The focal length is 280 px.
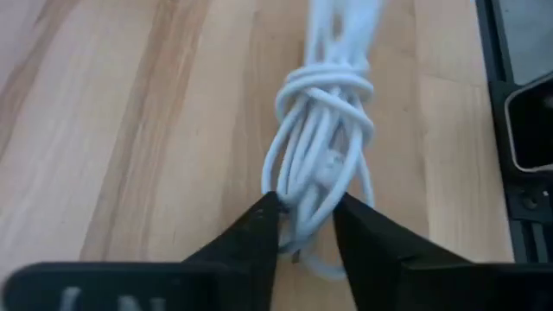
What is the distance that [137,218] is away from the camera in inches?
4.25

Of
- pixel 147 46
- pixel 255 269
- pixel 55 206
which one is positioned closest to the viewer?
pixel 255 269

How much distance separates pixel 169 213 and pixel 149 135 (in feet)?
0.114

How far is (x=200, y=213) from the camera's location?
11.3 centimetres

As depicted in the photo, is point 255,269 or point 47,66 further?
point 47,66

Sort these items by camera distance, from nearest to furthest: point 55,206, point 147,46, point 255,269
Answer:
point 255,269 → point 55,206 → point 147,46

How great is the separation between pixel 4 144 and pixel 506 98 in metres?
0.230

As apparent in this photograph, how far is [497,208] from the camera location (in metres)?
0.138

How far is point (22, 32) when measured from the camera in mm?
121

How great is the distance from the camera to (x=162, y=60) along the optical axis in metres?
0.129

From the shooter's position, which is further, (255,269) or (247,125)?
(247,125)

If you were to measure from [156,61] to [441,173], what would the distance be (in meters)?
0.147

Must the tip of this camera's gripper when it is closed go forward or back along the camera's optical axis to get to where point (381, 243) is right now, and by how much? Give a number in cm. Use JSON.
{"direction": "back", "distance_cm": 4.4}

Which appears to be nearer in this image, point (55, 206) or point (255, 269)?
point (255, 269)

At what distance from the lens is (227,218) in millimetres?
114

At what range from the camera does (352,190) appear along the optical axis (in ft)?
0.407

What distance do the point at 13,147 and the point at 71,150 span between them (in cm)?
2.0

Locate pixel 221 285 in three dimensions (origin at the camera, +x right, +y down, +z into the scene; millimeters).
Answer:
(-8, 17, 38)

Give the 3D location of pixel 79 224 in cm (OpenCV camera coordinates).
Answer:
(-7.5, 2.5, 10.4)

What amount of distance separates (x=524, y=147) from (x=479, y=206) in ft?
0.111

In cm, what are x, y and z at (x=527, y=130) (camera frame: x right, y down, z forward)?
(11.8, -1.3, 13.1)

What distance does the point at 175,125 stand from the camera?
121 mm

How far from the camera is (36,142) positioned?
0.109 meters

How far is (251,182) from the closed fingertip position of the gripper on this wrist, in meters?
0.026

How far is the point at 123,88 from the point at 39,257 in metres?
0.072

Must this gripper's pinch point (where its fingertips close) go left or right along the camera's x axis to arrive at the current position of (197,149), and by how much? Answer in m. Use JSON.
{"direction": "left", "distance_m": 0.045}

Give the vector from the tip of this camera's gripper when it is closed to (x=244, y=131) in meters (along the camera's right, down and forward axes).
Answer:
(-0.026, -0.031, 0.017)
